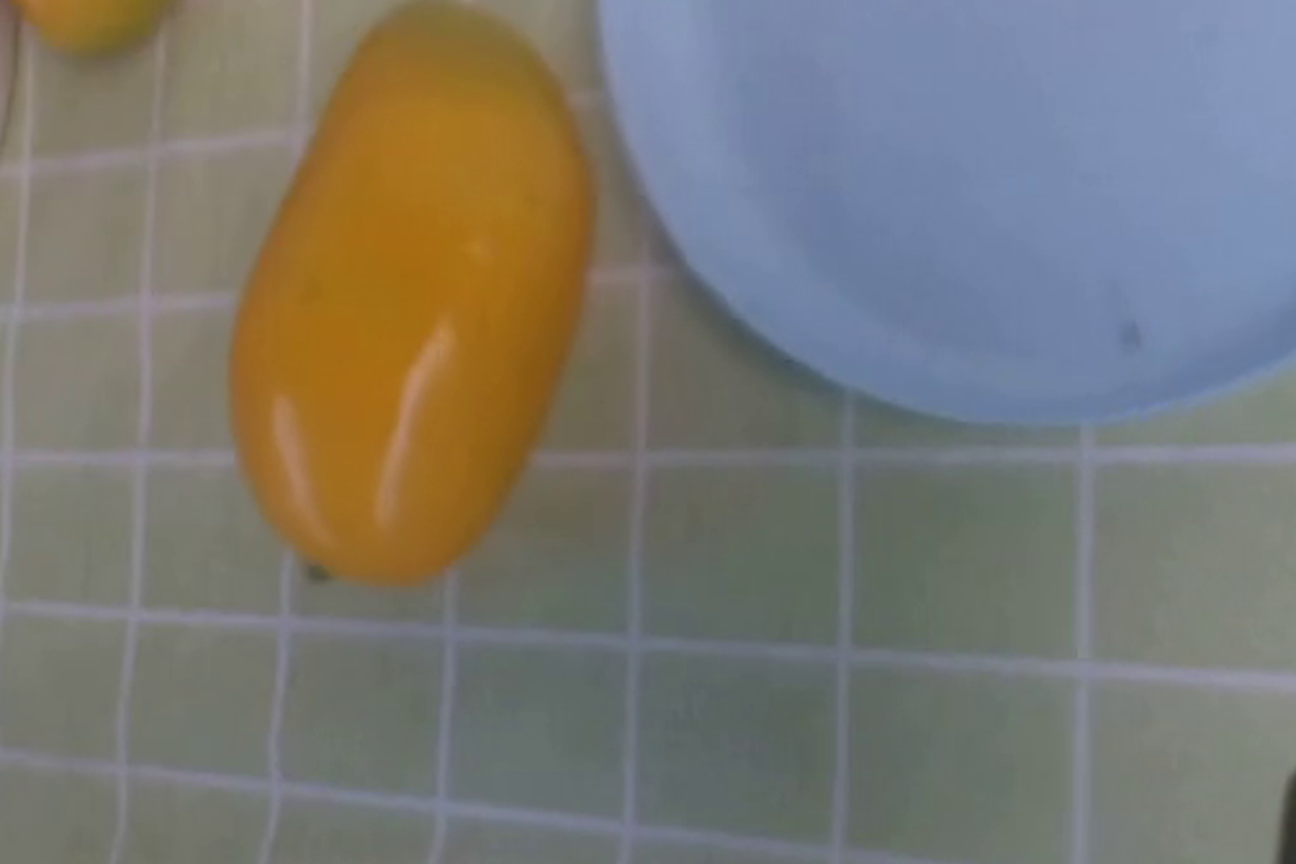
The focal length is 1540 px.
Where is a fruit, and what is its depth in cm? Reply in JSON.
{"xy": [412, 297], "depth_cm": 29.9}
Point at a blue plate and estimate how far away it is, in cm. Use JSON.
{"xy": [1019, 186], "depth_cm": 29.1}
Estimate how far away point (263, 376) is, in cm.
30.2
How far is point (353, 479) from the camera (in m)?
0.30
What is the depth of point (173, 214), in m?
0.37
